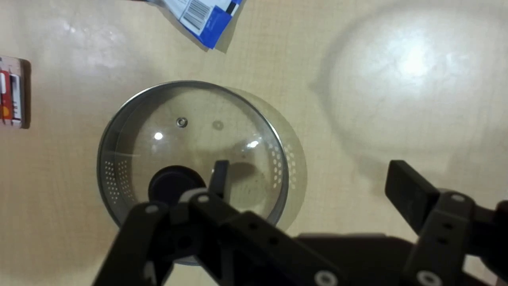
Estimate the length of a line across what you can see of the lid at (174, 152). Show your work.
Real size ≈ 20.3 cm
Opposite edges: (98, 153), (283, 152)
Apparent size = √((283 − 98)² + (153 − 152)²) = 185 px
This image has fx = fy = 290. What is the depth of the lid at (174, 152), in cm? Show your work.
Distance from the camera = focal length × real size / apparent size = 290 × 20.3 / 185 = 31.8 cm
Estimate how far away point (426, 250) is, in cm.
8.0
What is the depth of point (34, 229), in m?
0.37
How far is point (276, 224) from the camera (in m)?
0.34
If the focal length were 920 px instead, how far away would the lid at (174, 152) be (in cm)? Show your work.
Distance from the camera = focal length × real size / apparent size = 920 × 20.3 / 185 = 101.0 cm
